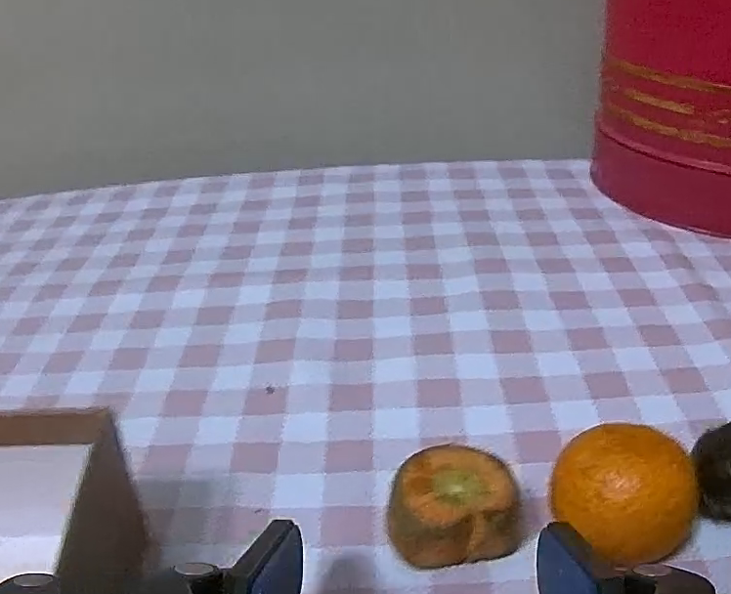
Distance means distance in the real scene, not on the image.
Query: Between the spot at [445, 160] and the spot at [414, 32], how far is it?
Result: About 3 inches
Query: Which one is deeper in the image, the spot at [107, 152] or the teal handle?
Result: Not found
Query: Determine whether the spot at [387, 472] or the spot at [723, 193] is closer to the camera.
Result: The spot at [387, 472]
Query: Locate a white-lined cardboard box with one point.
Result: [98, 496]
